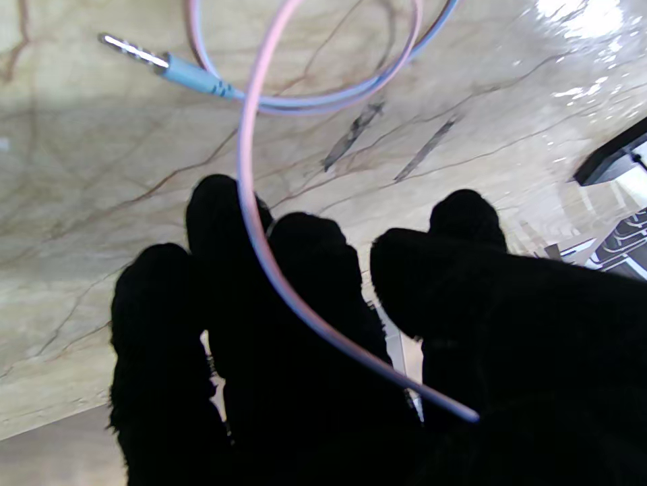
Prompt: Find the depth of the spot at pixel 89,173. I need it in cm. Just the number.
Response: 12.9

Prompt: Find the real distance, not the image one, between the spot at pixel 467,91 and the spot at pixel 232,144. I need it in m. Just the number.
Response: 0.106

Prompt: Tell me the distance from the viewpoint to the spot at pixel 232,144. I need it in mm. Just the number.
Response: 139

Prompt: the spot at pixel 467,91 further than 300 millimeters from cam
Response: No.

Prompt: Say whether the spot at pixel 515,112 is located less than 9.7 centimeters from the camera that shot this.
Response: No.

